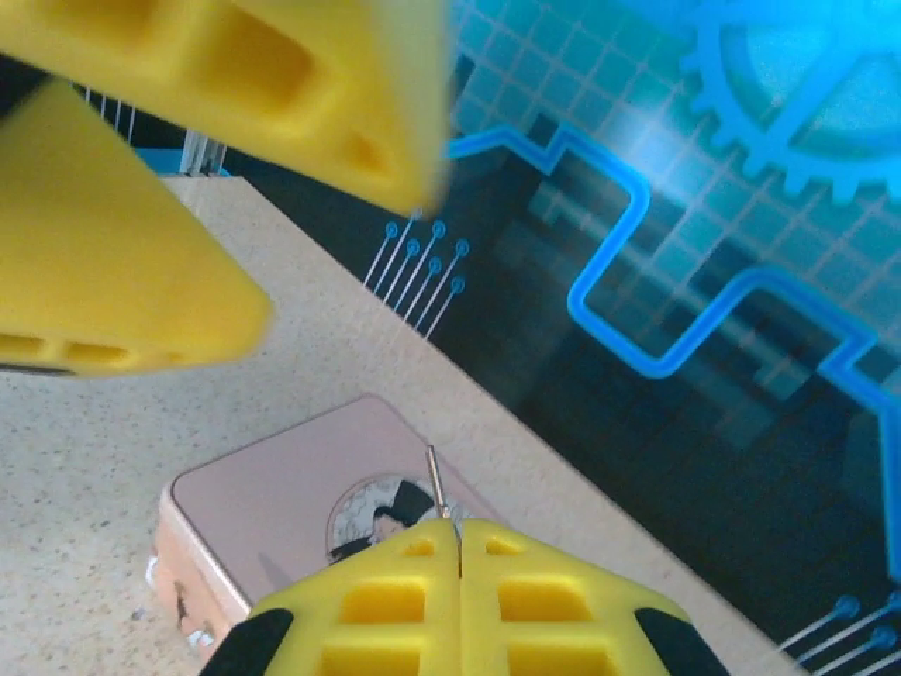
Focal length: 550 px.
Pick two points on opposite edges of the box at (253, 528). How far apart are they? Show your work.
Real size ~ 19.1 cm
Edge pixels: (155, 590), (413, 430)
Size in the image = sqrt((413 - 155)**2 + (590 - 430)**2) = 304 px
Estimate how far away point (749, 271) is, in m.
0.491
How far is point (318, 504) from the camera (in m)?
0.330
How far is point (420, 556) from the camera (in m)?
0.078
